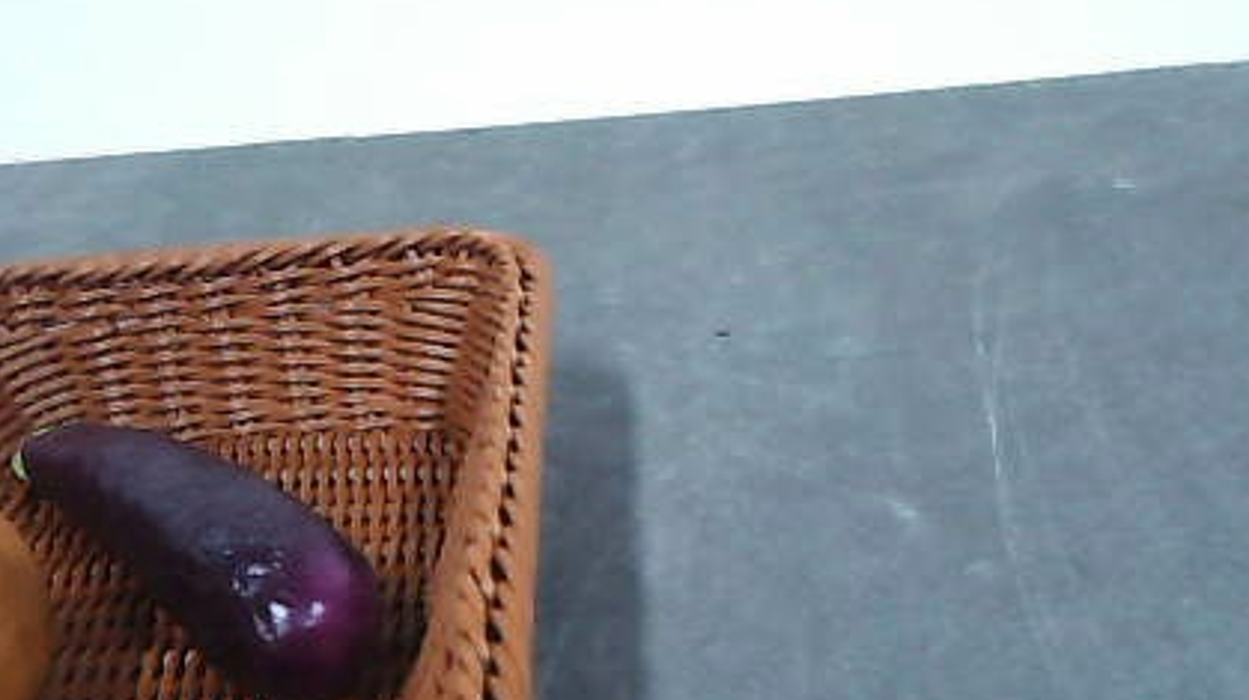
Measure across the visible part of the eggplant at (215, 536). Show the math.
Real span ≈ 3.8 cm
Edges: (156, 598), (270, 480)
Span in pixels = √((270 - 156)² + (598 - 480)²) = 164 px
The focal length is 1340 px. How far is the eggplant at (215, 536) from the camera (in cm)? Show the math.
Depth = focal length · real span / span in pixels = 1340 · 3.8 / 164 = 31.0 cm
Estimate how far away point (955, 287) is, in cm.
50.8
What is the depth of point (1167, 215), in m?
0.548
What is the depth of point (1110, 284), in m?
0.500
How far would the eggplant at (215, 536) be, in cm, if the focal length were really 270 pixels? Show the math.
Depth = focal length · real span / span in pixels = 270 · 3.8 / 164 = 6.3 cm
